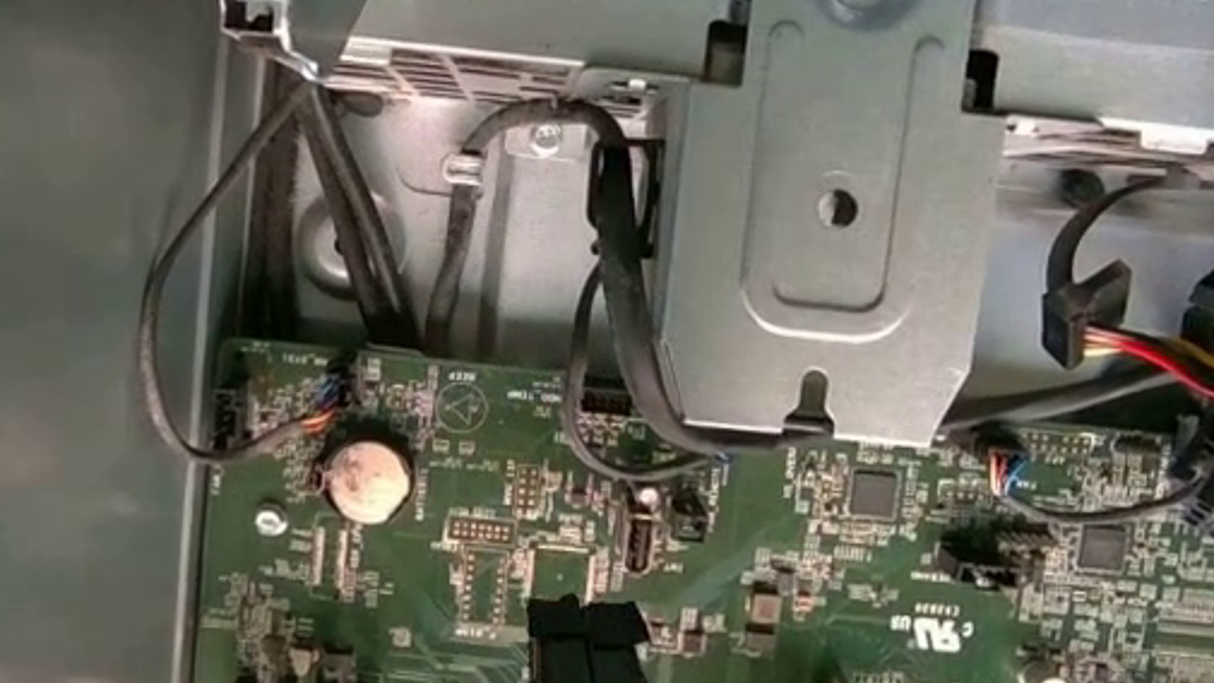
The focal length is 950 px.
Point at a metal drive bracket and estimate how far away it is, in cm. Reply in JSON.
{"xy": [828, 181], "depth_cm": 14.4}
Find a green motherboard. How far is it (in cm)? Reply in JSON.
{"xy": [811, 573], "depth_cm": 23.4}
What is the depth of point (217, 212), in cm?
22.4
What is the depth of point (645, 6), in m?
0.14
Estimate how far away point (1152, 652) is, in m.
0.23
